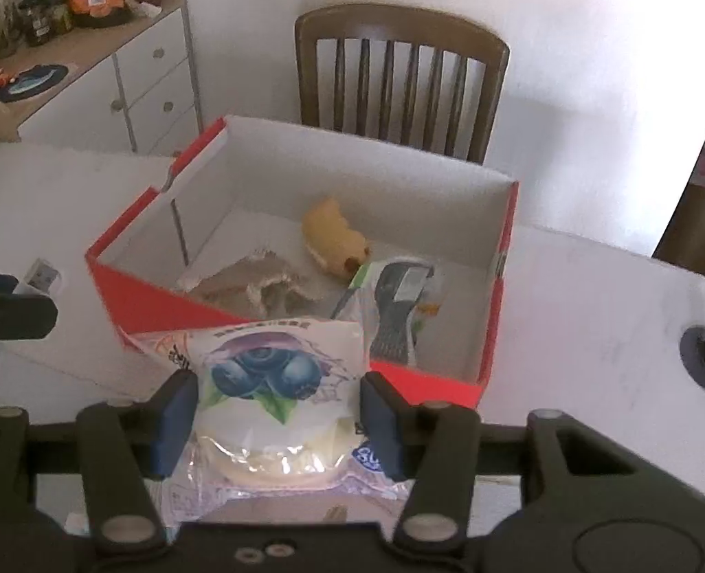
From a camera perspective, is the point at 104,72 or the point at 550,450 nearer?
the point at 550,450

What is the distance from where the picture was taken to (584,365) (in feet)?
1.24

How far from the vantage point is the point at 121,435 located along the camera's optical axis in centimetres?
7.7

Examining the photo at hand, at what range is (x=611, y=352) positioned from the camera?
1.267ft

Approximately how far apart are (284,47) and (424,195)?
728 mm

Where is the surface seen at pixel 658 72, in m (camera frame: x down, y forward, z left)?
(-0.415, 0.836, -0.635)

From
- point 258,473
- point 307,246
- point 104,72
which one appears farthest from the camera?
point 104,72

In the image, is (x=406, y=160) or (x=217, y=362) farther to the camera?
(x=406, y=160)

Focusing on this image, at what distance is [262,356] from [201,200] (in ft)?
1.01

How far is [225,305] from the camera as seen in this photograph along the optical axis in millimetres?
354

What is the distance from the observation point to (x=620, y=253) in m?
0.47

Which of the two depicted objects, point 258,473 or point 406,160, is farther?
point 406,160

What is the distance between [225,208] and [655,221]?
42.17 inches

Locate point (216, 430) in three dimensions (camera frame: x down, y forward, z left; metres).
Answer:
(0.035, 0.118, 0.033)

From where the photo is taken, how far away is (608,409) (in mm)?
354

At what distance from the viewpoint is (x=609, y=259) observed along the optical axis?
45.8 centimetres

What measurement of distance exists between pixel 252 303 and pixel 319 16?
0.71 m

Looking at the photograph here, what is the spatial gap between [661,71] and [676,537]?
1081 millimetres

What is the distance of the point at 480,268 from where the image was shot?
43.0cm

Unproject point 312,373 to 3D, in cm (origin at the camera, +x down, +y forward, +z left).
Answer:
(2.2, 12.6, 1.0)

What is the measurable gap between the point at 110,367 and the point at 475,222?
0.30m

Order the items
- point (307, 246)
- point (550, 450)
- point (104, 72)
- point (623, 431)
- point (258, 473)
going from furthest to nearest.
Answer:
point (104, 72) → point (307, 246) → point (623, 431) → point (258, 473) → point (550, 450)

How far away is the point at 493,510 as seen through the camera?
302mm
